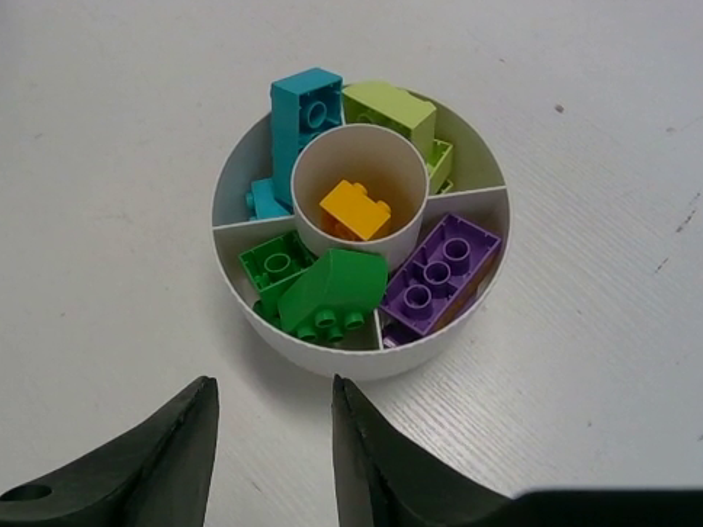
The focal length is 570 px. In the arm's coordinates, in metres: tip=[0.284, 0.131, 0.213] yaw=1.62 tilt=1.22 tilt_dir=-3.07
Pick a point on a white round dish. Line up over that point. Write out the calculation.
White round dish: pixel (272, 338)
Spot straight below the gripper: (308, 464)
Gap right in the picture ~ -0.014 m
Gap up in the picture ~ 0.054 m
Picture right, in the arm's axes = (cos(yaw), sin(yaw)) = (cos(1.62), sin(1.62)) = (-0.049, 0.999)
Picture up, in the arm's axes = (-sin(yaw), cos(yaw)) = (-0.999, -0.049)
Move = gap right * picture right + gap up * picture up = -0.014 * (-0.049, 0.999) + 0.054 * (-0.999, -0.049) = (-0.053, -0.017) m
New position = tip + move = (0.284, 0.131) + (-0.053, -0.017) = (0.231, 0.114) m
Distance to move = sqrt((-0.053)**2 + (-0.017)**2) = 0.056 m
Lined up to begin with (within 0.02 m)? 0.056 >= 0.02, so no
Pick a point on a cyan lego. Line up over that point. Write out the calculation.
Cyan lego: pixel (305, 103)
Spot straight below the gripper: (308, 464)
Gap right in the picture ~ 0.004 m
Gap up in the picture ~ 0.164 m
Picture right, in the arm's axes = (cos(yaw), sin(yaw)) = (cos(1.62), sin(1.62)) = (-0.049, 0.999)
Picture up, in the arm's axes = (-sin(yaw), cos(yaw)) = (-0.999, -0.049)
Move = gap right * picture right + gap up * picture up = 0.004 * (-0.049, 0.999) + 0.164 * (-0.999, -0.049) = (-0.164, -0.004) m
New position = tip + move = (0.284, 0.131) + (-0.164, -0.004) = (0.120, 0.127) m
Distance to move = sqrt((-0.164)**2 + (-0.004)**2) = 0.164 m
Lined up to begin with (within 0.02 m)? 0.164 >= 0.02, so no
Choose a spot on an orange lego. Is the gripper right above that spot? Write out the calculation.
Orange lego: pixel (355, 208)
Spot straight below the gripper: (308, 464)
Gap right in the picture ~ 0.028 m
Gap up in the picture ~ 0.115 m
Picture right, in the arm's axes = (cos(yaw), sin(yaw)) = (cos(1.62), sin(1.62)) = (-0.049, 0.999)
Picture up, in the arm's axes = (-sin(yaw), cos(yaw)) = (-0.999, -0.049)
Move = gap right * picture right + gap up * picture up = 0.028 * (-0.049, 0.999) + 0.115 * (-0.999, -0.049) = (-0.116, 0.022) m
New position = tip + move = (0.284, 0.131) + (-0.116, 0.022) = (0.168, 0.153) m
Distance to move = sqrt((-0.116)**2 + 0.022**2) = 0.118 m
Lined up (within 0.02 m)? 0.118 >= 0.02, so no
